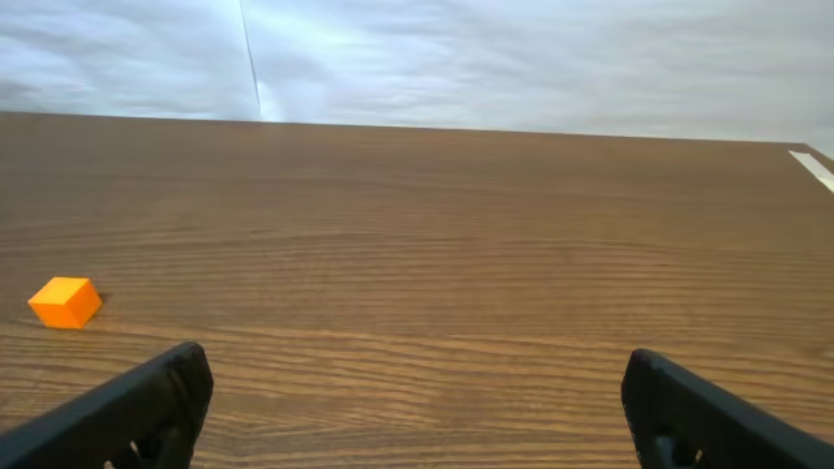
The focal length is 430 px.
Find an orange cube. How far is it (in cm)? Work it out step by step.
Location: (65, 304)
Edges: (48, 281), (85, 322)
Apparent size = √((85 - 48)² + (322 - 281)²) = 55 px
Physical size ≈ 4.0 cm
Depth = focal length · physical size / apparent size = 430 · 4.0 / 55 = 31.3 cm
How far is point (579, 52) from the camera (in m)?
0.560
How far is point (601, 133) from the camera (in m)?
0.629
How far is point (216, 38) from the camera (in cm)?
55.8
